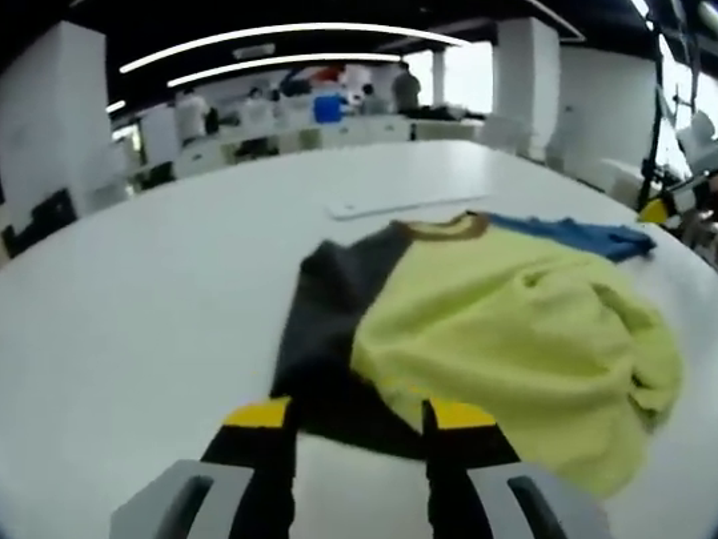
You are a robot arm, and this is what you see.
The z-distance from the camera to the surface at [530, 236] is 12 inches.
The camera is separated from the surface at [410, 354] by 6 inches.
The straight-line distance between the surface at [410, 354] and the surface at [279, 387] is 3 inches.
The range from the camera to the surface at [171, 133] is 63 inches.
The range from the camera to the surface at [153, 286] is 10 inches.
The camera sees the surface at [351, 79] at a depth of 195 inches.
